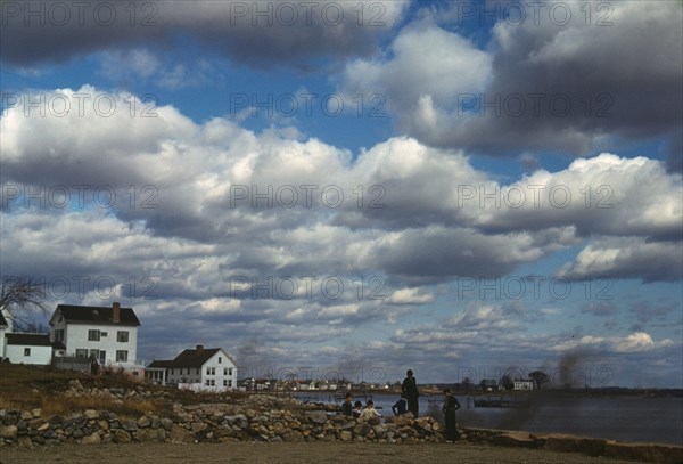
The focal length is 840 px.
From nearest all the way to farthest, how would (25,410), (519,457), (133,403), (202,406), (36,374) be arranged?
(519,457) < (25,410) < (133,403) < (202,406) < (36,374)

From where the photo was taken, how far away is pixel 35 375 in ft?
168

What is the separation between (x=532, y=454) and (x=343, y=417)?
7099 millimetres

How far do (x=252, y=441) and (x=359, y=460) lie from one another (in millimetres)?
6127

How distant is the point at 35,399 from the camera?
107 ft

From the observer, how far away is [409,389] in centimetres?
2802

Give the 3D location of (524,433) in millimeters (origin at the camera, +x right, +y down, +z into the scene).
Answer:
(5273, 5815, 24281)

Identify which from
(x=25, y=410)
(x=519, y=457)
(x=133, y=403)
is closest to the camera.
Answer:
(x=519, y=457)

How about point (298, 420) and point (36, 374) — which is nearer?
point (298, 420)

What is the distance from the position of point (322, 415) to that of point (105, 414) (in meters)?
6.60

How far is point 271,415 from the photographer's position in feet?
87.4

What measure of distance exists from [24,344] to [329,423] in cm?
5811

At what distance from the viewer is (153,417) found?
24.0 meters

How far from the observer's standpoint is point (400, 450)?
2217 cm

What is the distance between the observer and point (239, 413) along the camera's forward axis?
87.4 feet

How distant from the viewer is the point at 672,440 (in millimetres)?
76500

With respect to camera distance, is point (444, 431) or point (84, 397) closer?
point (444, 431)

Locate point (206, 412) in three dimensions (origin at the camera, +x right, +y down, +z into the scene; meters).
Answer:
(-4.38, 5.84, 27.33)

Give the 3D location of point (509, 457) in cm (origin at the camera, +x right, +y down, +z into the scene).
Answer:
(403, 541, 2019)

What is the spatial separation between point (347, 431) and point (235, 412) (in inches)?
188

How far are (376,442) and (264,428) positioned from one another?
3363 millimetres

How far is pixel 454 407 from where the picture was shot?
25.4 meters
